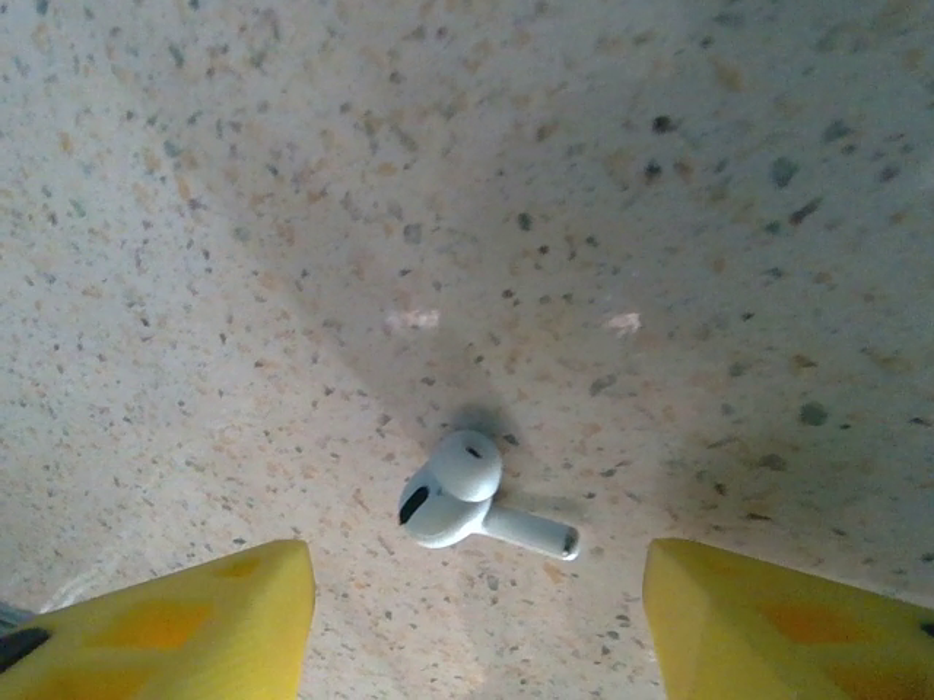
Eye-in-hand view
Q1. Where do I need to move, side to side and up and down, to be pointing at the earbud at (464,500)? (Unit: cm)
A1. left: 0.2, up: 0.7

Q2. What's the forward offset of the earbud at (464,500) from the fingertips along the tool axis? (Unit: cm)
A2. 0.8

